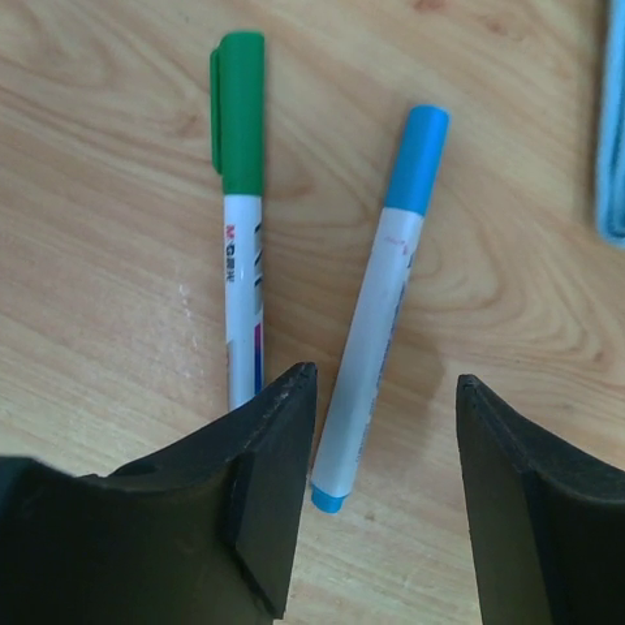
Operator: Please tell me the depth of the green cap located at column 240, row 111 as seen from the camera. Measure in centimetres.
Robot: 13.3 centimetres.
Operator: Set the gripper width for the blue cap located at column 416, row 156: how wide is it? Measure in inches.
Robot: 0.5 inches.
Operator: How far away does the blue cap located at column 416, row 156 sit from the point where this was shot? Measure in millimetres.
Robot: 143 millimetres.
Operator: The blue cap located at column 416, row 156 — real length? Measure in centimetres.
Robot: 3.0 centimetres.
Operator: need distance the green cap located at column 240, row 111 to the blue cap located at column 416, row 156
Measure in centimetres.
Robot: 4.9 centimetres.
